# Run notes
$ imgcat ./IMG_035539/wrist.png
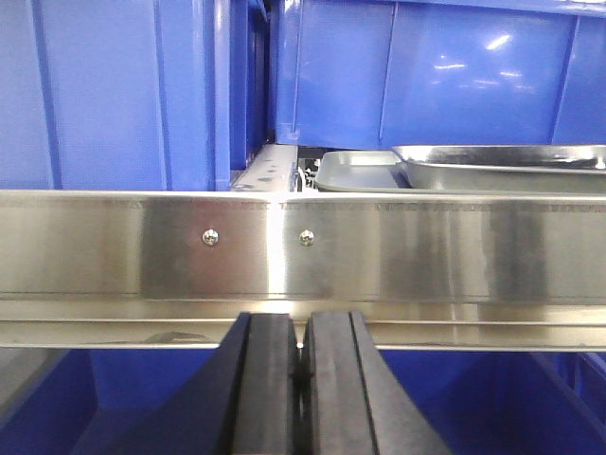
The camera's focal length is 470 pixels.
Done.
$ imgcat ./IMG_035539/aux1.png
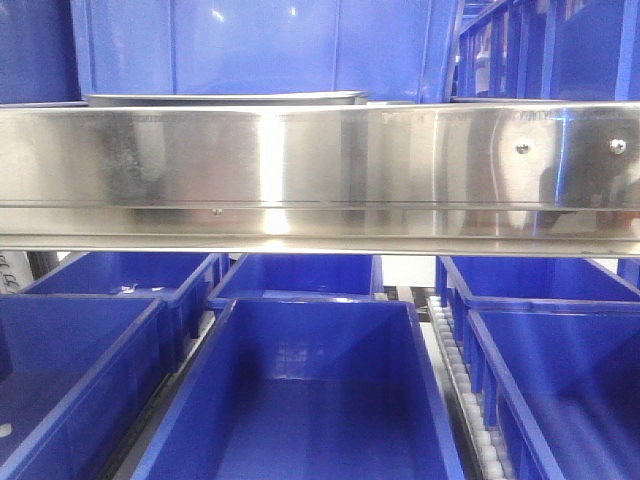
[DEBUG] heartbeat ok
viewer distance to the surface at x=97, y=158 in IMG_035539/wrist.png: 29 cm
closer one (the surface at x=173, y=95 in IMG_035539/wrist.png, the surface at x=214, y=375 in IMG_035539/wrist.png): the surface at x=214, y=375 in IMG_035539/wrist.png
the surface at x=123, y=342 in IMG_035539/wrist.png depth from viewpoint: 29 cm
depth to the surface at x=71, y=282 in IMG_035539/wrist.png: 28 cm
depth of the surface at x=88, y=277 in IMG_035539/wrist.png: 27 cm
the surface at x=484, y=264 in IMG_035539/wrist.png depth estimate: 28 cm
